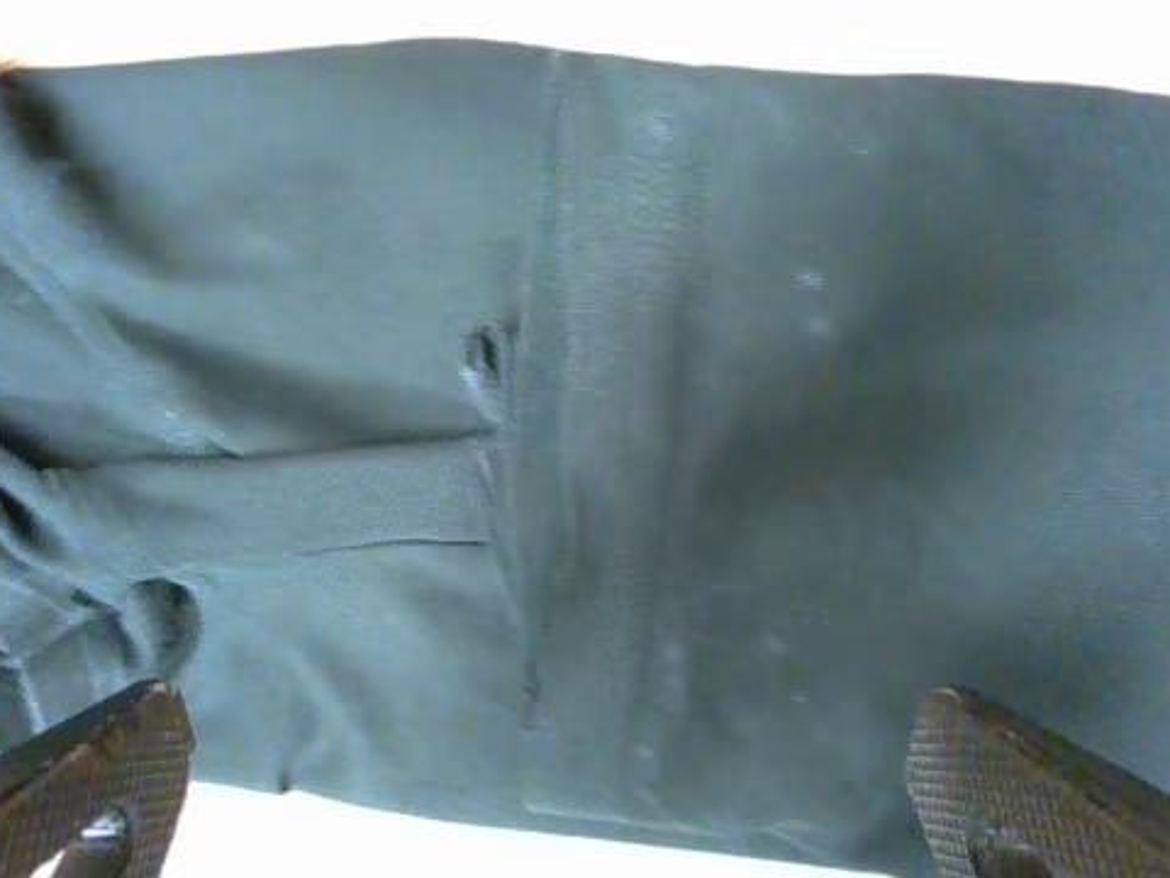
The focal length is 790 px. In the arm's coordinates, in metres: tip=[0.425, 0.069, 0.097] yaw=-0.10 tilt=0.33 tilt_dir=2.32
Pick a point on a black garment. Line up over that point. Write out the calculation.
Black garment: pixel (564, 413)
Going straight down, the gripper lands at: (649, 507)
Gap right in the picture ≈ -0.019 m
Gap up in the picture ≈ 0.022 m
Picture right, in the arm's axes = (cos(yaw), sin(yaw)) = (cos(-0.10), sin(-0.10)) = (0.995, -0.100)
Picture up, in the arm's axes = (-sin(yaw), cos(yaw)) = (0.100, 0.995)
Move = gap right × picture right + gap up × picture up = -0.019 × (0.995, -0.100) + 0.022 × (0.100, 0.995) = (-0.017, 0.024) m
Goal = tip + move = (0.425, 0.069) + (-0.017, 0.024) = (0.408, 0.093) m
Distance to move = √((-0.017)² + 0.024²) = 0.029 m
Lined up before the move (within 0.02 m)? 0.029 ≥ 0.02, so no
